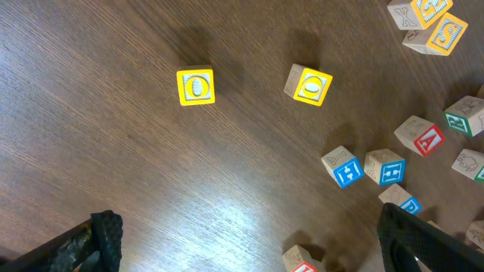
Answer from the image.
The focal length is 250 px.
Compute the distance along the gripper's forward axis from the finger tips to the whitish sheen at pixel column 189, row 215.
(a) 0.157 m
(b) 0.080 m
a
Work out how far left or right the whitish sheen at pixel column 189, row 215 is from the claw.
(a) 0.065 m right
(b) 0.065 m left
b
